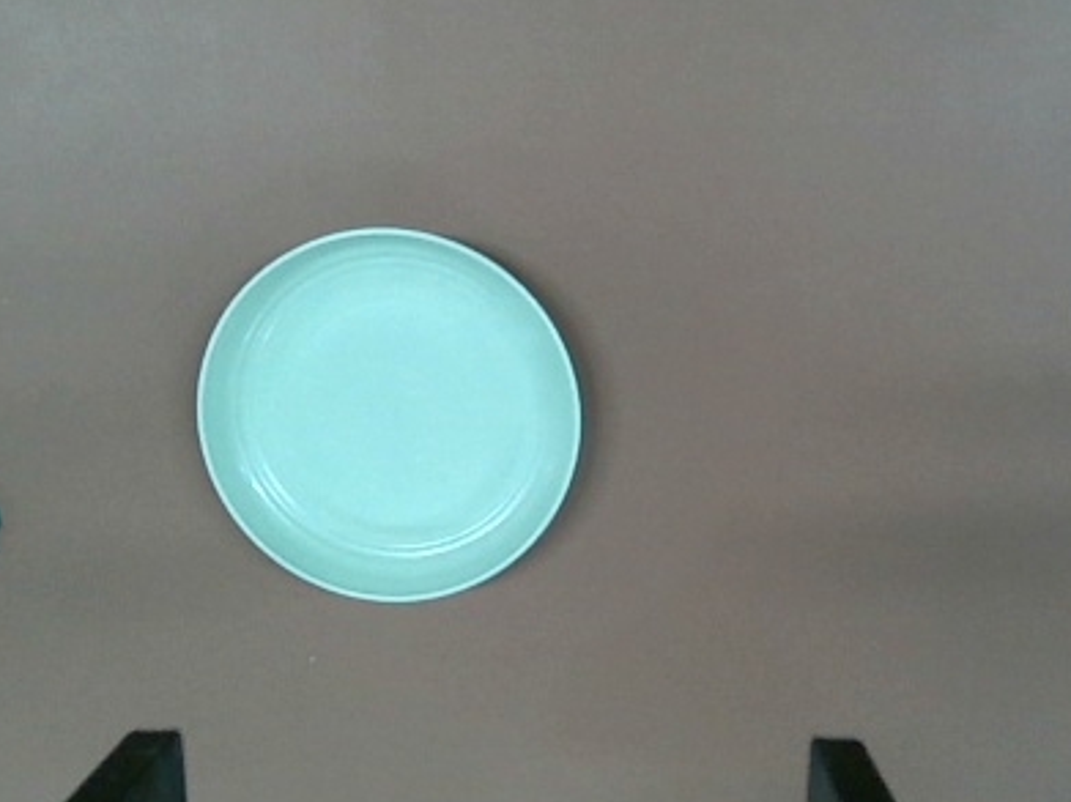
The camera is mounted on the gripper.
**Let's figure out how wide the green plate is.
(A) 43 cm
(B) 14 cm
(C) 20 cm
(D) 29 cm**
C

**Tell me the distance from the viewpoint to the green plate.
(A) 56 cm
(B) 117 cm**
A

